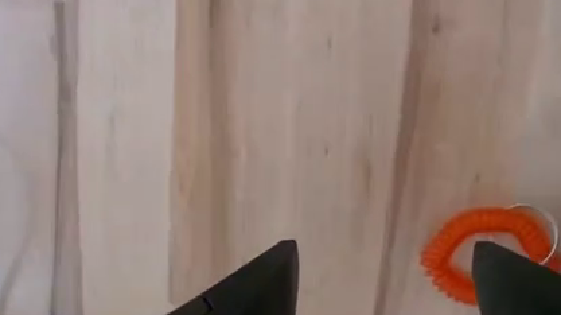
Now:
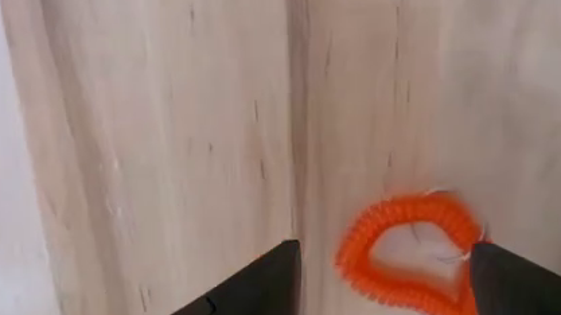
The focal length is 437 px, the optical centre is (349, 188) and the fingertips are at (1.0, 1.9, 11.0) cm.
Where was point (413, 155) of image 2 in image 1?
[498, 175]
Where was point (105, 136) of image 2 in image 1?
[238, 130]
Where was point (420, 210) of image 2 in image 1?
[502, 221]
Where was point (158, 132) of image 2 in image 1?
[283, 133]
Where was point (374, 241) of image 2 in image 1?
[458, 243]
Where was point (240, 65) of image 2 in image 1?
[362, 86]
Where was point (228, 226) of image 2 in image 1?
[329, 218]
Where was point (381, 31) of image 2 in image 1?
[483, 72]
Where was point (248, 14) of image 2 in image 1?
[375, 46]
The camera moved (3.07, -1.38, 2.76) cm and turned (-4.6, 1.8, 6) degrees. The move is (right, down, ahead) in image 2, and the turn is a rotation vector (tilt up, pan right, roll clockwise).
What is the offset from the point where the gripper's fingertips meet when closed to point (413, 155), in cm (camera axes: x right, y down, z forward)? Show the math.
Match in image 1: (498, 175)
Lens distortion: small
With the camera's turn undone = (498, 175) rotated by (4.6, -1.8, -6) degrees = (480, 125)
Shift in x = 480 - 413 = 67 px
Pixels from centre = 480 - 349 = 131 px
Depth = (focal length * move right - pixels from centre * move ahead) / shift = (437 * 3.07 - 131 * 2.76) / 67 = (1341.59 - 361.56) / 67 = 980.03 / 67 = 14.6 cm
Right of the camera = (x - centre x) * depth / focal length = (413 - 349) * 14.6 / 437 = 2.1 cm
Down from the camera = (y - centre y) * depth / focal length = (155 - 188) * 14.6 / 437 = -1.1 cm
From the fingertips = (right, down, depth) - fingertips = (2.1, -1.1, 14.6) - (1.0, 1.9, 11.0) = (1.1, -3.0, 3.6) cm
If I closed now, would that point be between the fingertips? no
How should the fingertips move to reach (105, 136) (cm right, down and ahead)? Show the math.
Match in image 1: (238, 130)
Lens distortion: small
With the camera's turn undone = (238, 130) rotated by (4.6, -1.8, -6) degrees = (214, 106)
Shift in x = 214 - 105 = 109 px
Pixels from centre = 214 - 349 = -135 px
Depth = (focal length * move right - pixels from centre * move ahead) / shift = (437 * 3.07 - (-135) * 2.76) / 109 = (1341.59 - (-372.6)) / 109 = 1714.19 / 109 = 15.7 cm
Right of the camera = (x - centre x) * depth / focal length = (105 - 349) * 15.7 / 437 = -8.8 cm
Down from the camera = (y - centre y) * depth / focal length = (136 - 188) * 15.7 / 437 = -1.9 cm
From the fingertips = (right, down, depth) - fingertips = (-8.8, -1.9, 15.7) - (1.0, 1.9, 11.0) = (-9.8, -3.8, 4.7) cm
If I closed now, would that point be between the fingertips? no
